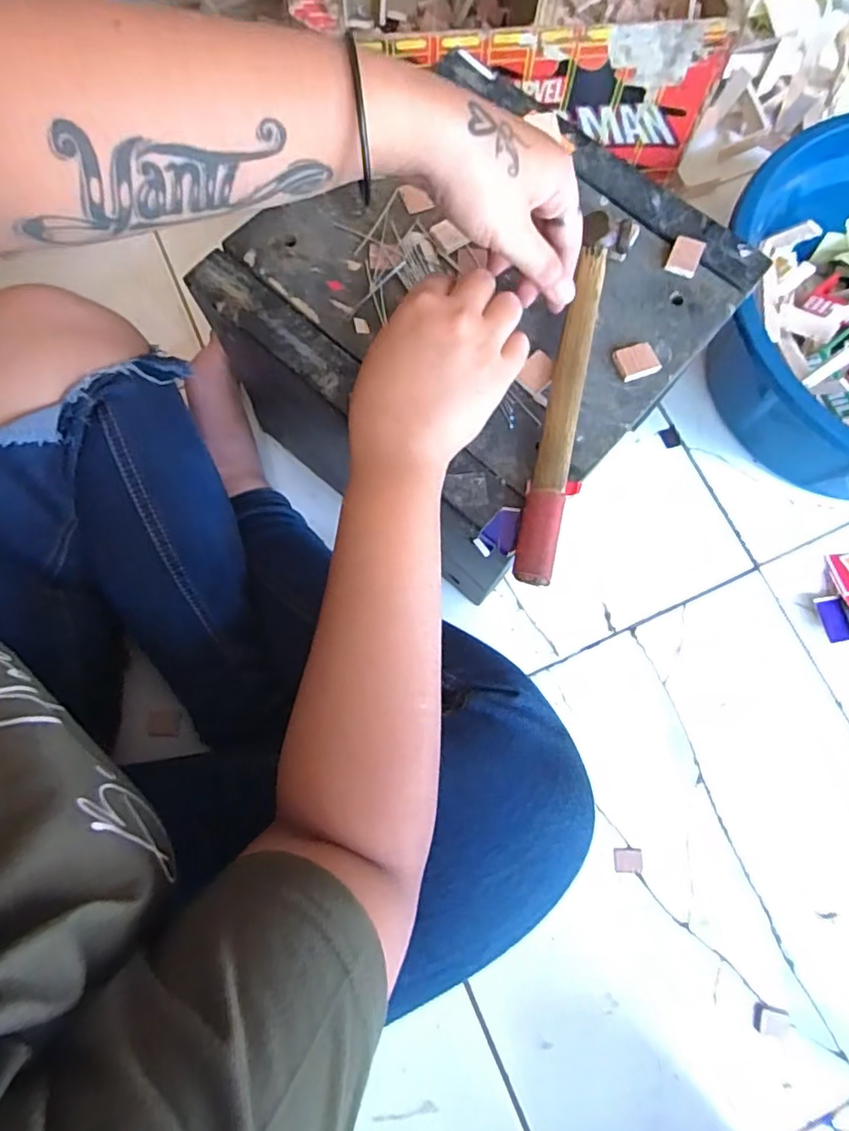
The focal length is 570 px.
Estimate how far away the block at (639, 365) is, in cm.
35.6
